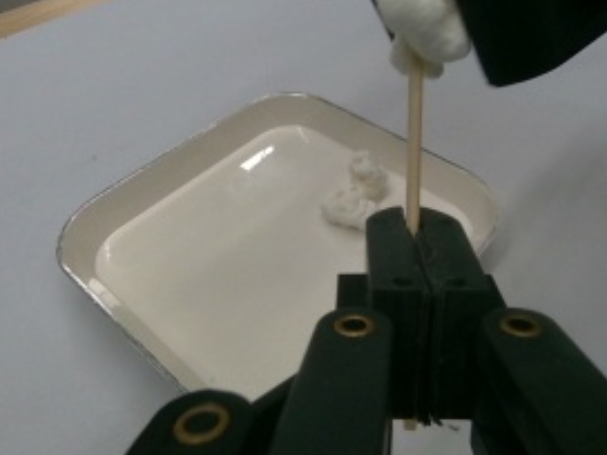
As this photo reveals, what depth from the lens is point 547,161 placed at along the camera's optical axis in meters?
0.245

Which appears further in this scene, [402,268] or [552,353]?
[402,268]

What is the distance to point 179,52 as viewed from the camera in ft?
1.135

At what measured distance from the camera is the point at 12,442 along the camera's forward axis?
6.94 inches

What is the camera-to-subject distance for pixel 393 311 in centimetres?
7.8

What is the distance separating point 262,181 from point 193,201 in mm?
35

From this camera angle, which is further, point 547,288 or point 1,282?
point 1,282

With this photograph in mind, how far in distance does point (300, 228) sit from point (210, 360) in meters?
0.071

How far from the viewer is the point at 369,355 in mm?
64

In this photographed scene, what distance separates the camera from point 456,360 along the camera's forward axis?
74 mm

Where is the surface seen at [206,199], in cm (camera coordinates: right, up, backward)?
(-4.7, 1.4, -24.4)

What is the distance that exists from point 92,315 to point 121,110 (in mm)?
146

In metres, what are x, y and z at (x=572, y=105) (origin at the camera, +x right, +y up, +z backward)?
(0.163, 0.074, -0.275)

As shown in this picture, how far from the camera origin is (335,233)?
22.2cm

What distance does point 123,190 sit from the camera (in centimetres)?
23.2

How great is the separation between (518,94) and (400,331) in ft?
0.849

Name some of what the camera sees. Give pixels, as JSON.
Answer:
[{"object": "wooden stick", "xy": [416, 143]}]

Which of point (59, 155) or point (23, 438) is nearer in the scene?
point (23, 438)
